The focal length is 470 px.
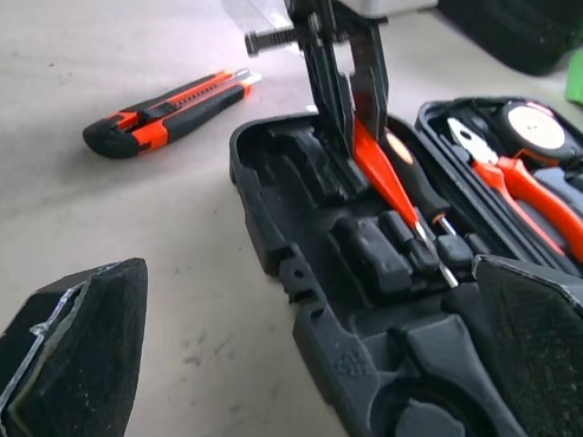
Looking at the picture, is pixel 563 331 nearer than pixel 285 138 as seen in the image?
Yes

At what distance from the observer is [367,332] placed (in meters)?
0.242

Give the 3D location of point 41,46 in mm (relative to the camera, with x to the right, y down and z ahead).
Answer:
(-202, -140, 360)

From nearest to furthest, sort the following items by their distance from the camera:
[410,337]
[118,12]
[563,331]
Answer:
1. [563,331]
2. [410,337]
3. [118,12]

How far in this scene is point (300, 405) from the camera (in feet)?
0.717

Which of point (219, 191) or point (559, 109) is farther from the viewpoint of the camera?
point (559, 109)

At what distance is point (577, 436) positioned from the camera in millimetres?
72

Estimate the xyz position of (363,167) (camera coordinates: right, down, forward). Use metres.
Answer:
(0.045, -0.032, 0.296)

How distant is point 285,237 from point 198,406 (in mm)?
102

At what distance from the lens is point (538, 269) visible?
0.295 ft

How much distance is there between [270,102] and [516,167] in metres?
0.185

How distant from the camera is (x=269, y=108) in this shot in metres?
0.364

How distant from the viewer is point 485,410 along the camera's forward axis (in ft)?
0.702

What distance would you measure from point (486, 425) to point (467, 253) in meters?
0.098

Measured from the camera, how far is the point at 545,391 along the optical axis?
8.0cm

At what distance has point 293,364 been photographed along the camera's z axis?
0.231 m

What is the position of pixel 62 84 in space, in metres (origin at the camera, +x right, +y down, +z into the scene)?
(-0.172, -0.101, 0.335)

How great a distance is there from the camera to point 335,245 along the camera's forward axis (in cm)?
27.2

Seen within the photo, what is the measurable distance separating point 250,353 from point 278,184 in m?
0.112

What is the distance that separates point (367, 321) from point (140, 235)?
135 mm

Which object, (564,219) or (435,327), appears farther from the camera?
(564,219)

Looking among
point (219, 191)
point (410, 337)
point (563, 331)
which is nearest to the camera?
point (563, 331)

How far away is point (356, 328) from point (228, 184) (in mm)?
124
